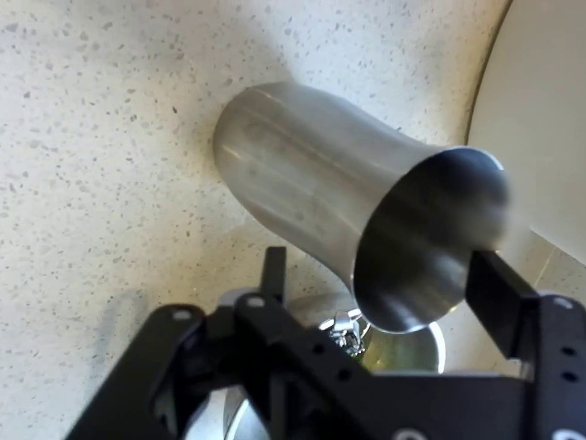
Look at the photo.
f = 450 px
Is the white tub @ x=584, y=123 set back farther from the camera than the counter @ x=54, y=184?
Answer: Yes.
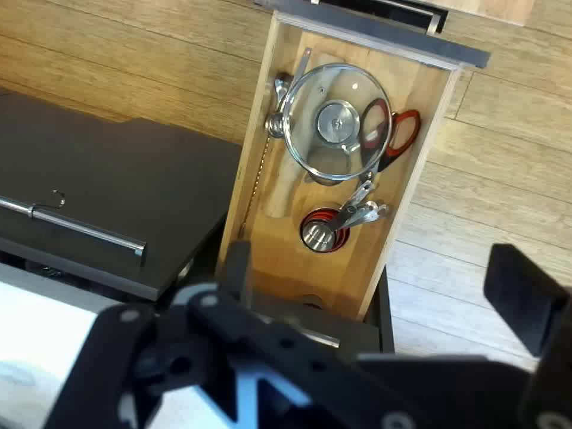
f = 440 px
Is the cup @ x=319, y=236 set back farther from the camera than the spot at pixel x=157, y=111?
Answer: No.
